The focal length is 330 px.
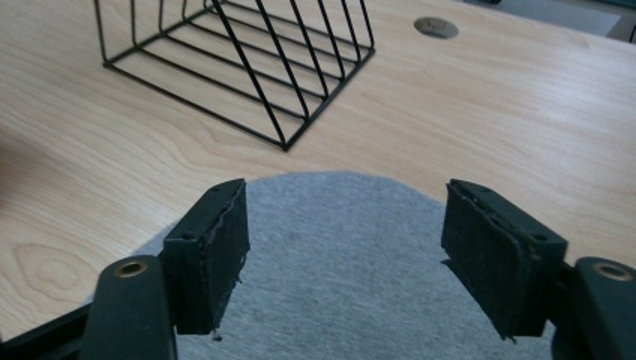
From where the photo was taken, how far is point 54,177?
20.7 cm

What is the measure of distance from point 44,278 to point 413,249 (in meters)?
0.197

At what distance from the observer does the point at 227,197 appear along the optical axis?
8.6 centimetres

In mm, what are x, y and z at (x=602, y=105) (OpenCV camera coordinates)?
(251, -65, 285)

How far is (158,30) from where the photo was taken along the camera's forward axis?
0.324 metres

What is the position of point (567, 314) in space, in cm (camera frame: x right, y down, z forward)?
(4.8, 2.6, 6.2)

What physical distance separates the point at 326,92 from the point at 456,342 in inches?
7.59

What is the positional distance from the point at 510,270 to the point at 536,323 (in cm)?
1.2

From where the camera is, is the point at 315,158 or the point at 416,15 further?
the point at 416,15

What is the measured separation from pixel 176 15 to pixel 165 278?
362 mm

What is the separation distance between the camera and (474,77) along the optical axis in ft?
0.994

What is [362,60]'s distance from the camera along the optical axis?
1.000ft

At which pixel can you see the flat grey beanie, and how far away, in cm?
[338,248], 18.3 cm

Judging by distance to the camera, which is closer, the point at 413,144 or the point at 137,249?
the point at 137,249

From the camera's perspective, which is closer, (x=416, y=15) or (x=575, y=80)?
(x=575, y=80)

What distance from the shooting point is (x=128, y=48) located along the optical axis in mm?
298

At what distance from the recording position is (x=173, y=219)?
193mm

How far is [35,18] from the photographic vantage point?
327 mm
